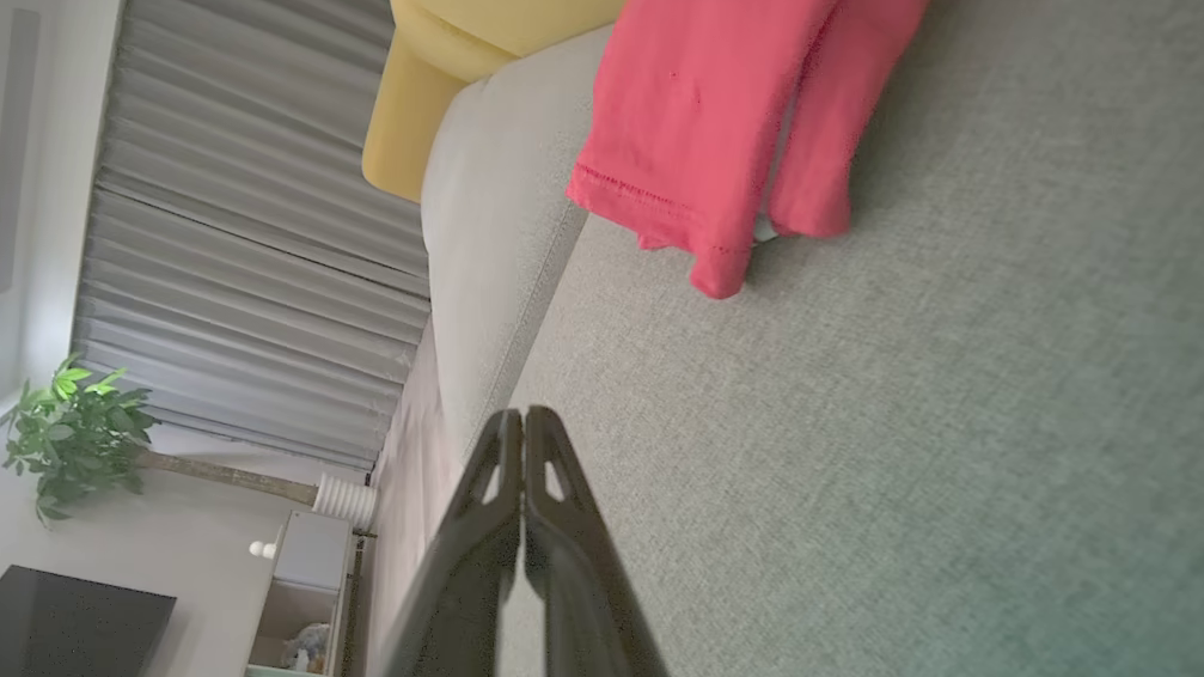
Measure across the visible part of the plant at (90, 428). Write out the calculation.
Physical size ≈ 71.0 cm
Edge pixels: (7, 457), (142, 411)
Size in pixels = √((142 - 7)² + (457 - 411)²) = 143 px
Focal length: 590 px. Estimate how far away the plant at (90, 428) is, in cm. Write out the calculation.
Depth = focal length × physical size / size in pixels = 590 × 71.0 / 143 = 292.9 cm
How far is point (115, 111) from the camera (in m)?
3.22
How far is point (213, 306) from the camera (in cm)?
371.1
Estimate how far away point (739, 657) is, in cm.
16.3
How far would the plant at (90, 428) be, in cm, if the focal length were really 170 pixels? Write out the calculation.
Depth = focal length × physical size / size in pixels = 170 × 71.0 / 143 = 84.4 cm
